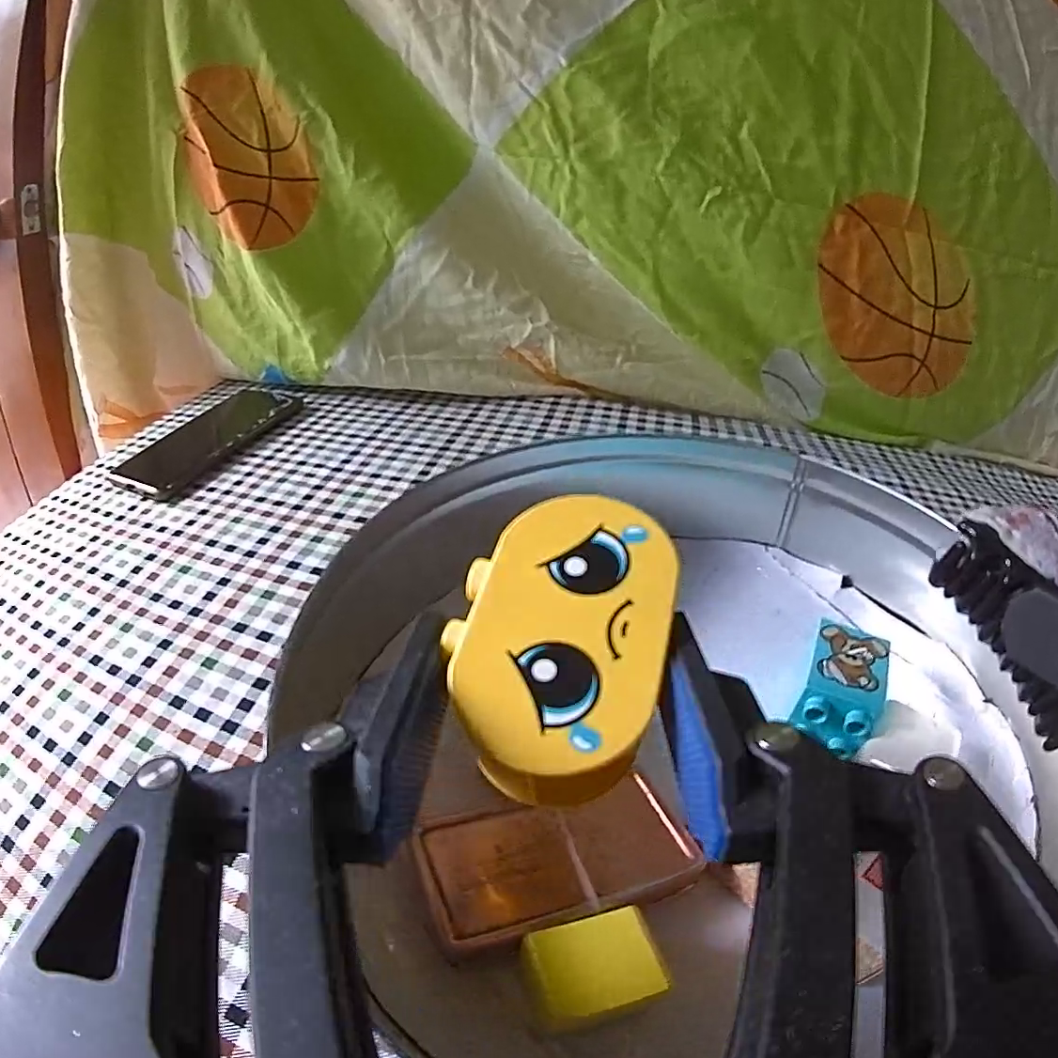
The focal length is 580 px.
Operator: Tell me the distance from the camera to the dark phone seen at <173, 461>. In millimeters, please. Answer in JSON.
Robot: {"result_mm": 331}
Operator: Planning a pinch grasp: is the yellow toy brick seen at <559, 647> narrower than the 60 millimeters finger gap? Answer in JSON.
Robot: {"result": true}
